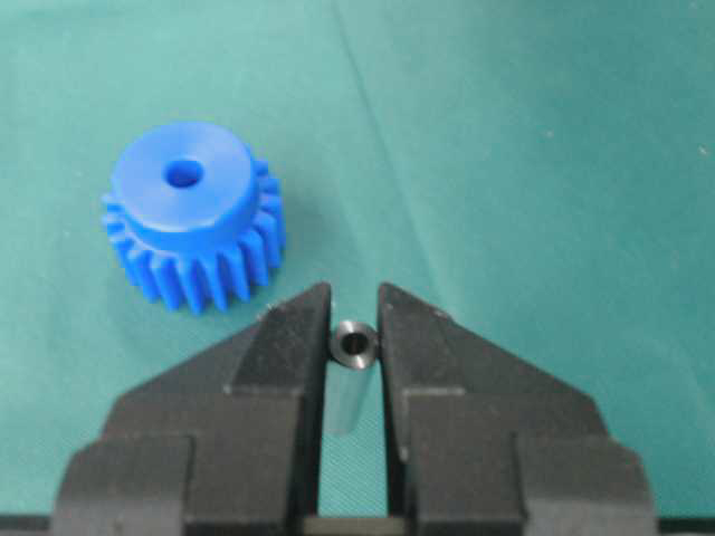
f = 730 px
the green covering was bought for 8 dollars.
(1) From the small gear at <192, 216>, how far is the shaft at <355, 343>? I need it in m.
Solution: 0.112 meters
(2) Where along the depth axis is the small gear at <192, 216>, counting from the camera? I need it in m.
Solution: 0.243 meters
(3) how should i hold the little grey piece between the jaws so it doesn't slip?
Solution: grip it firmly and evenly by its sides, keeping it straight.
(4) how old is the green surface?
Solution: i can't tell its age from a photo.
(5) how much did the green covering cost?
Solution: it cost 8 dollars.
(6) The shaft at <355, 343> or the spot at <544, 98>, which one's closer?
Solution: the shaft at <355, 343>
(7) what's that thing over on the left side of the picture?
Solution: it's a blue gear with a hole in the middle.
